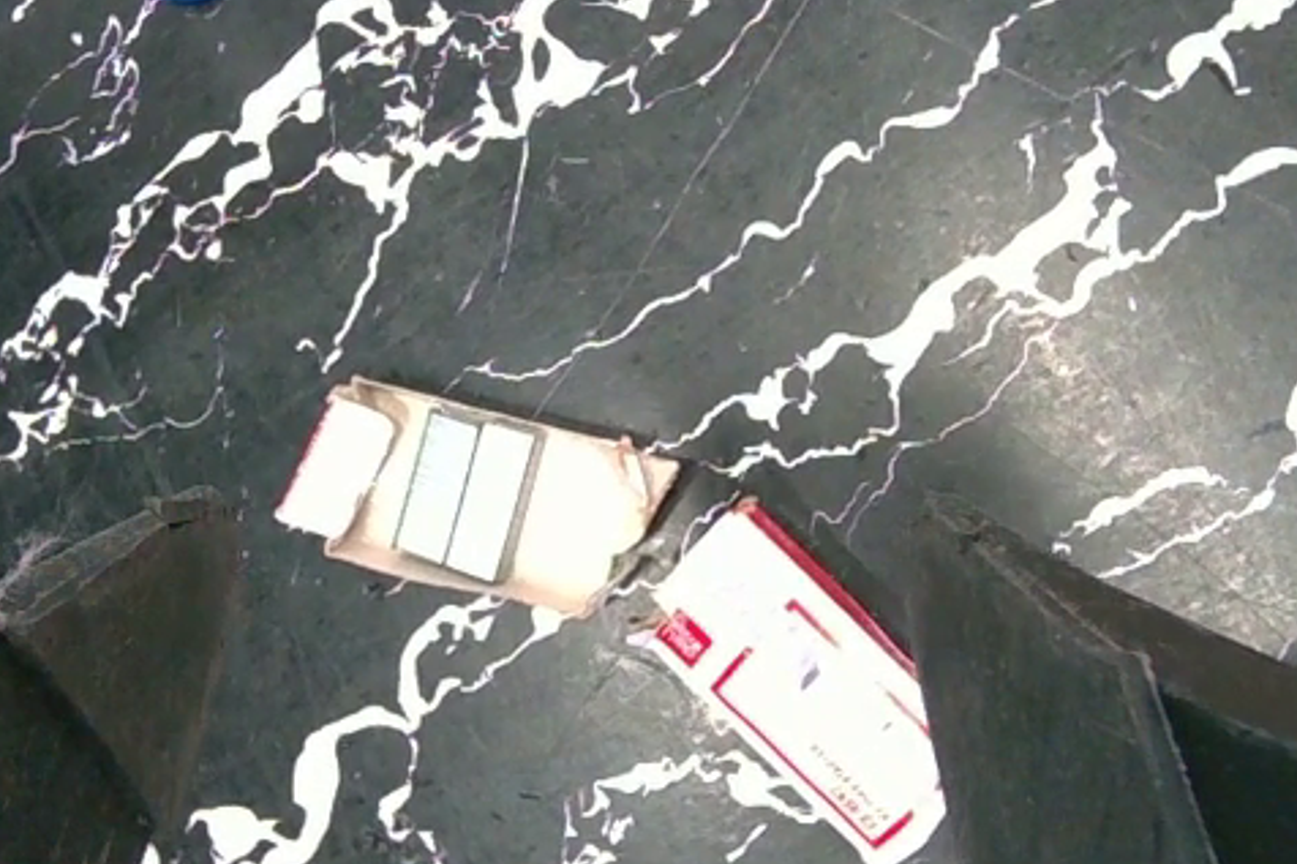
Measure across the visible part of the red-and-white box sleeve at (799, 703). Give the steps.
Actual span ≈ 3.4 cm
Edges: (752, 751), (876, 625)
Span in pixels = sqrt((876 - 752)^2 + (751 - 625)^2) = 177 px
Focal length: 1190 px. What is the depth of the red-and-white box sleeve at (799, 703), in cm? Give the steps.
Depth = focal length * actual span / span in pixels = 1190 * 3.4 / 177 = 22.9 cm
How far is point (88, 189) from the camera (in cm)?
30.4
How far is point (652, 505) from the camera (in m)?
0.25
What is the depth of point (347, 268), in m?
0.28
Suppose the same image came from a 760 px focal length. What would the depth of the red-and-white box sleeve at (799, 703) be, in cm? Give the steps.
Depth = focal length * actual span / span in pixels = 760 * 3.4 / 177 = 14.6 cm
